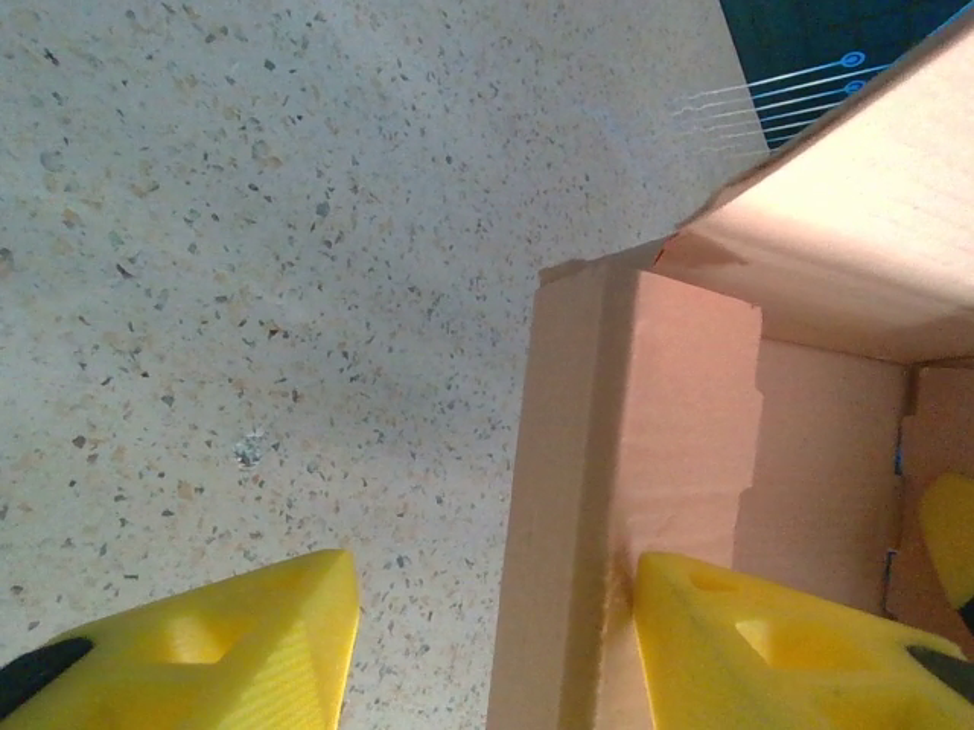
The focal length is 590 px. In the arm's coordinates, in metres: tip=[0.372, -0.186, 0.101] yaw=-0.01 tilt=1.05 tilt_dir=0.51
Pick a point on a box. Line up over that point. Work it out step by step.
Box: pixel (735, 380)
Going straight down, the gripper lands at: (193, 499)
Gap right in the image ~ 0.036 m
Gap up in the image ~ 0.031 m
Image right, in the arm's axes = (cos(yaw), sin(yaw)) = (cos(-0.01), sin(-0.01)) = (1.000, -0.010)
Image up, in the arm's axes = (-sin(yaw), cos(yaw)) = (0.010, 1.000)
Move = gap right * image right + gap up * image up = 0.036 * (1.000, -0.010) + 0.031 * (0.010, 1.000) = (0.036, 0.031) m
Target = tip + move = (0.372, -0.186) + (0.036, 0.031) = (0.408, -0.155) m
Length of the move = sqrt(0.036**2 + 0.031**2) = 0.048 m
Lined up before the move (within 0.02 m)? 0.048 >= 0.02, so no
